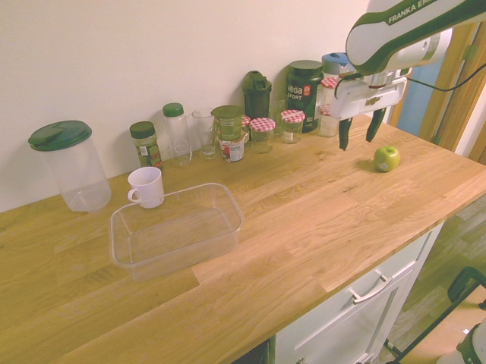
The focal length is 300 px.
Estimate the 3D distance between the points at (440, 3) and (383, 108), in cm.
35.5
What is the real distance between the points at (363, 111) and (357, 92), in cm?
6.0
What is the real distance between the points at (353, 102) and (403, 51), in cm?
17.3
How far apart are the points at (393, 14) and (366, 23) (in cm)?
5.1
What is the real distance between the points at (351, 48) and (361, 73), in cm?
4.8
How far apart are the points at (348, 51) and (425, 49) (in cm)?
12.4
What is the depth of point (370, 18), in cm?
48.1
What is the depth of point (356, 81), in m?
0.648
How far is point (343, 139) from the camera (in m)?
0.738
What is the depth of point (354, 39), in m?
0.509
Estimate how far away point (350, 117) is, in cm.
69.2
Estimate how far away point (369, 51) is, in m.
0.491
